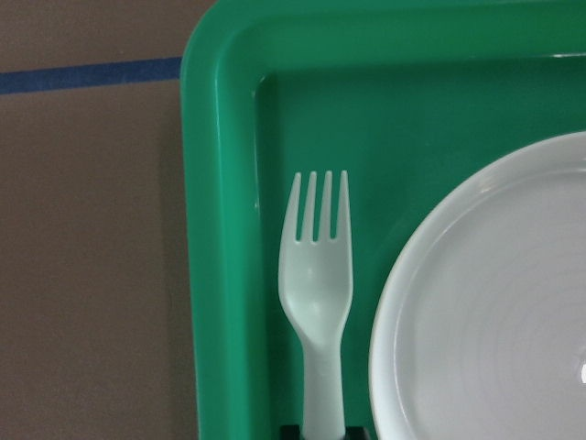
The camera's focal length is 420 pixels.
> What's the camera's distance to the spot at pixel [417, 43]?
~17.5 cm
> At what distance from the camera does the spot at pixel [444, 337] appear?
~18.1 cm
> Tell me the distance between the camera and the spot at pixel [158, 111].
~19.6 cm
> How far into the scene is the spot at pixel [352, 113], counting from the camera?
~18.7 cm
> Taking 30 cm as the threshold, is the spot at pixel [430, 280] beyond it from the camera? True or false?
False
